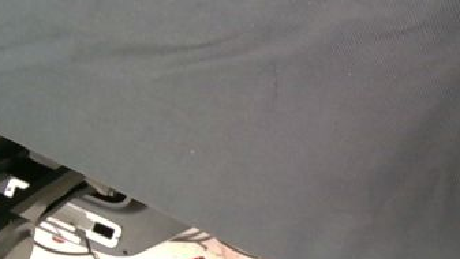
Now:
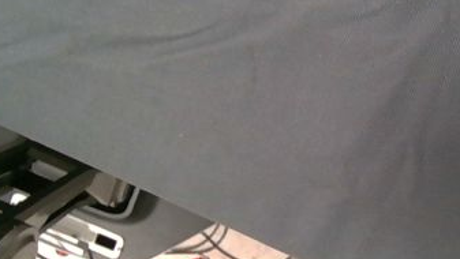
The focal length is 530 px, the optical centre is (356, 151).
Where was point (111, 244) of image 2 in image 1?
[108, 233]
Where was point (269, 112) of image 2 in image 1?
[290, 131]
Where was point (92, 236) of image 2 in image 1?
[89, 224]
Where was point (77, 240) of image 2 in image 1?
[74, 228]
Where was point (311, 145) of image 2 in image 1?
[335, 167]
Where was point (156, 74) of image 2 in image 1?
[168, 86]
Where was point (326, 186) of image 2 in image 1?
[348, 210]
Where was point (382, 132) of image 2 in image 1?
[413, 157]
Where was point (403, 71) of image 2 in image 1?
[440, 93]
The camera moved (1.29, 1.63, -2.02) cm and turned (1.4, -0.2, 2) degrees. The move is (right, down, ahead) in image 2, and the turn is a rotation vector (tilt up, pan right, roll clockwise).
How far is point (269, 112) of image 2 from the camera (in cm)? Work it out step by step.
In image 1: (290, 131)
Lens distortion: small
Corrected for the turn = (290, 131) rotated by (-1.4, 0.2, -2) degrees = (291, 146)
Shift in y = 146 - 112 = 34 px
Pixels from centre = 146 - 151 = -5 px
Depth = (focal length * move down - pixels from centre * move ahead) / shift = (530 * 1.63 - (-5) * (-2.02)) / 34 = (863.9 - 10.1) / 34 = 853.8 / 34 = 25.1 cm
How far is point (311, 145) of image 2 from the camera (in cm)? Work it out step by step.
In image 1: (335, 167)
Lens distortion: small
Corrected for the turn = (335, 167) rotated by (-1.4, 0.2, -2) degrees = (338, 181)
Shift in y = 181 - 145 = 36 px
Pixels from centre = 181 - 151 = 30 px
Depth = (focal length * move down - pixels from centre * move ahead) / shift = (530 * 1.63 - 30 * (-2.02)) / 36 = (863.9 - (-60.6)) / 36 = 924.5 / 36 = 25.7 cm
